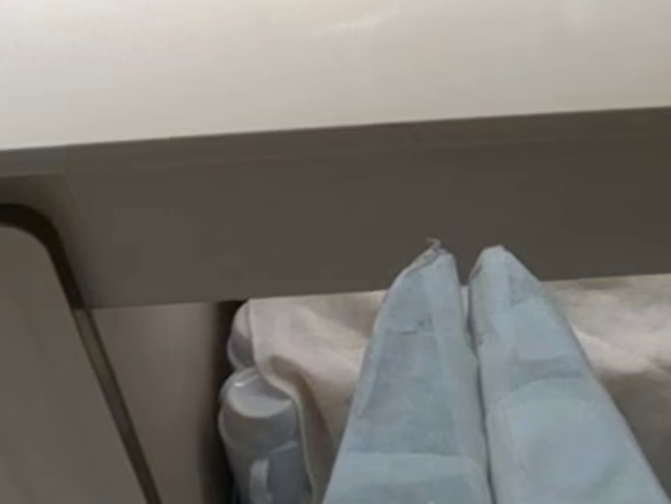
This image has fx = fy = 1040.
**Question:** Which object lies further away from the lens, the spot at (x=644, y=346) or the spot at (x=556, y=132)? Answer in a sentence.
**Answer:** Of the spot at (x=644, y=346) and the spot at (x=556, y=132), the one sitting further away is the spot at (x=644, y=346).

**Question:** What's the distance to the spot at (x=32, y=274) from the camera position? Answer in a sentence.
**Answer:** The distance between the camera and the spot at (x=32, y=274) comes out to 19.6 inches.

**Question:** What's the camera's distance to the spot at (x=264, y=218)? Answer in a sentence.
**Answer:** The camera depth at the spot at (x=264, y=218) is 19.0 inches.

